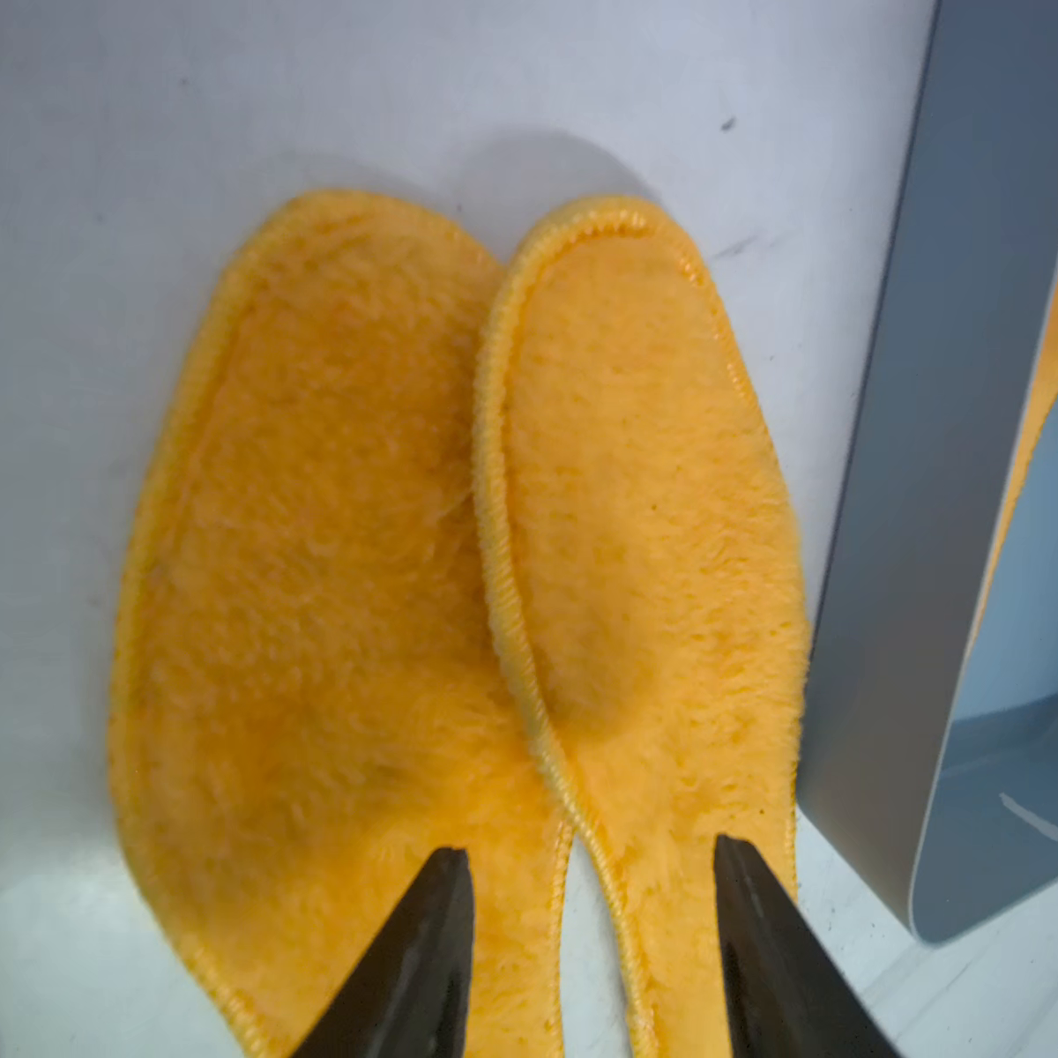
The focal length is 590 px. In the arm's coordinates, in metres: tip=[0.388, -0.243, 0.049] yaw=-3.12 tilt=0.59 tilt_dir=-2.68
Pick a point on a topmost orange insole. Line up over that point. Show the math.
Topmost orange insole: pixel (637, 512)
Spot straight below the gripper: (509, 784)
Gap right in the image ≈ 0.025 m
Gap up in the image ≈ 0.048 m
Image right, in the arm's axes = (cos(yaw), sin(yaw)) = (cos(-3.12), sin(-3.12)) = (-1.000, -0.022)
Image up, in the arm's axes = (-sin(yaw), cos(yaw)) = (0.022, -1.000)
Move = gap right × image right + gap up × image up = 0.025 × (-1.000, -0.022) + 0.048 × (0.022, -1.000) = (-0.024, -0.049) m
Goal = tip + move = (0.388, -0.243) + (-0.024, -0.049) = (0.364, -0.292) m
Distance to move = √((-0.024)² + (-0.049)²) = 0.055 m
Already lined up (within 0.02 m)? 0.055 ≥ 0.02, so no
